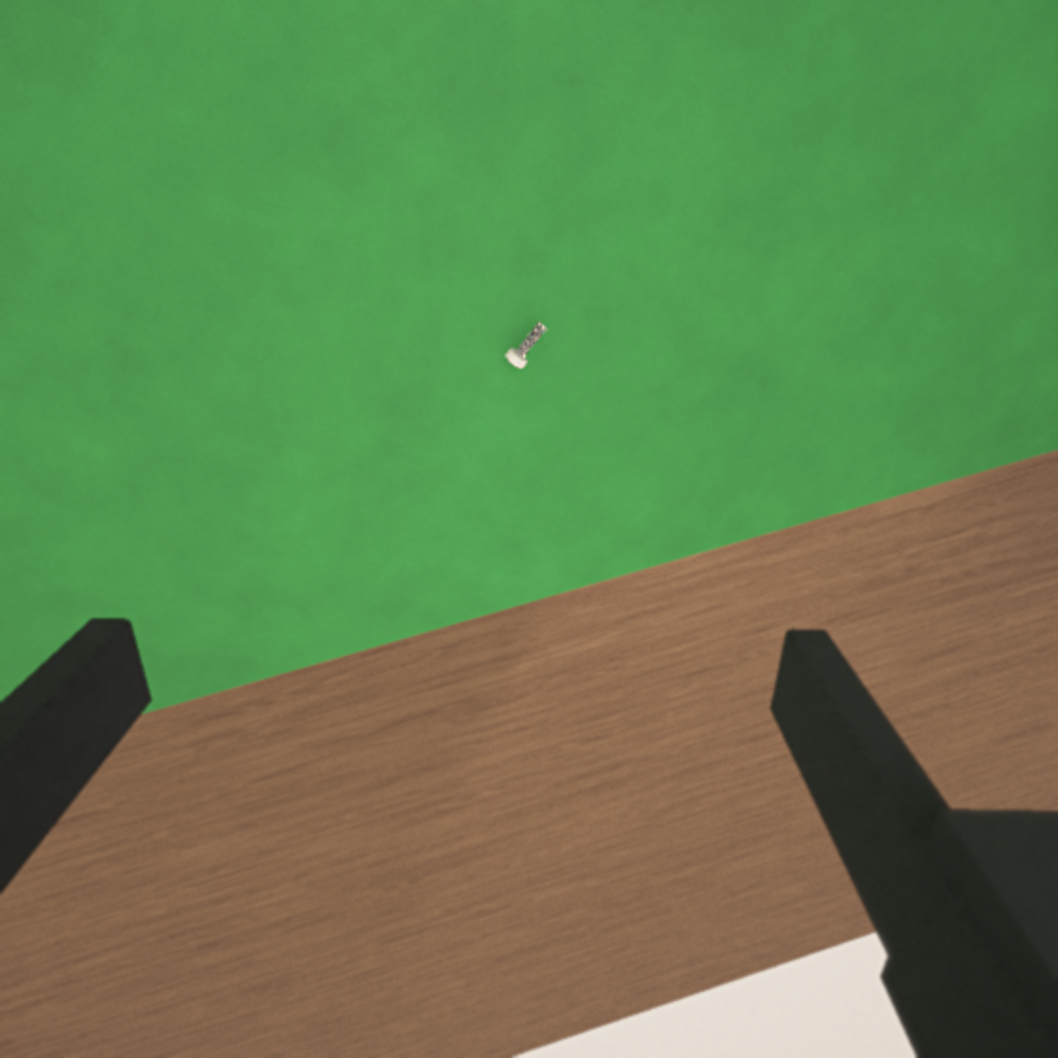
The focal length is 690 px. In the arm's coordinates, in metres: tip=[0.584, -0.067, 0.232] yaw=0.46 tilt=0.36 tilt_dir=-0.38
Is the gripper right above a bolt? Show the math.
Bolt: at (526, 346)
Spot straight below the gripper: (369, 235)
Error right in the picture ≈ 0.061 m
Error up in the picture ≈ -0.049 m
Picture right, in the arm's axes = (cos(yaw), sin(yaw)) = (cos(0.46), sin(0.46)) = (0.896, 0.444)
Picture up, in the arm's axes = (-sin(yaw), cos(yaw)) = (-0.444, 0.896)
Move = error right × picture right + error up × picture up = 0.061 × (0.896, 0.444) + (-0.049) × (-0.444, 0.896) = (0.076, -0.017) m
New position = tip + move = (0.584, -0.067) + (0.076, -0.017) = (0.660, -0.084) m
Length of the move = √(0.076² + (-0.017)²) = 0.078 m
Lined up (within 0.02 m)? 0.078 ≥ 0.02, so no
